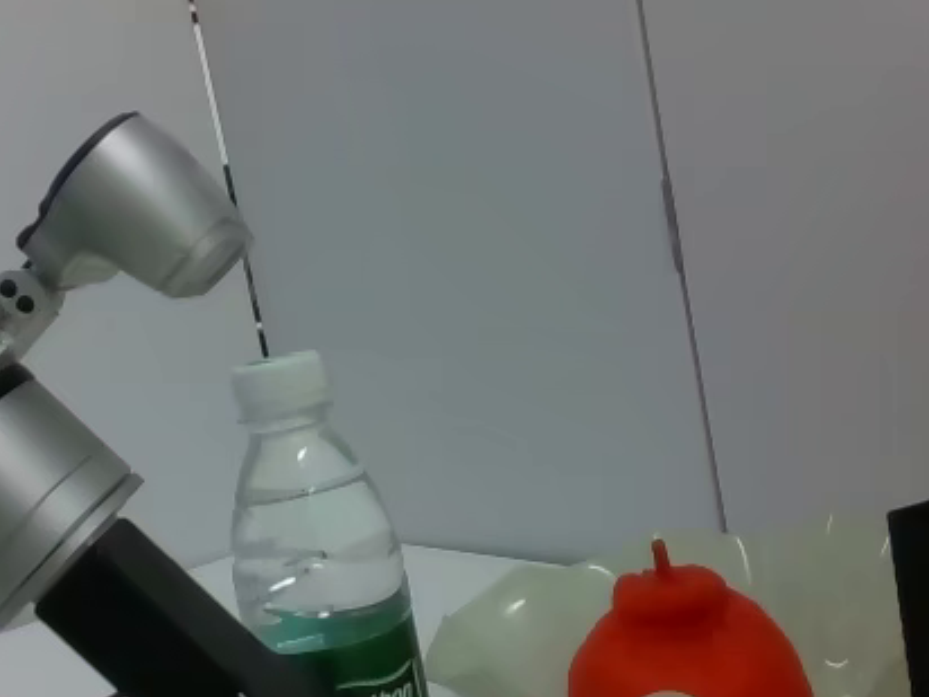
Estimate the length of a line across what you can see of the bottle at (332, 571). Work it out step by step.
True span: about 5.8 cm
Edges: (237, 594), (402, 556)
Span in the image = sqrt((402 - 237)^2 + (594 - 556)^2) = 169 px
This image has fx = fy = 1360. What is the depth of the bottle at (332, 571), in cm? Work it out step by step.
Depth = focal length * true span / span in the image = 1360 * 5.8 / 169 = 46.7 cm
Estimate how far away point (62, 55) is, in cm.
93.6
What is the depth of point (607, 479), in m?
0.769
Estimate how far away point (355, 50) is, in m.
0.856
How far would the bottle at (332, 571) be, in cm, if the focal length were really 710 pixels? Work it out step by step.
Depth = focal length * true span / span in the image = 710 * 5.8 / 169 = 24.4 cm
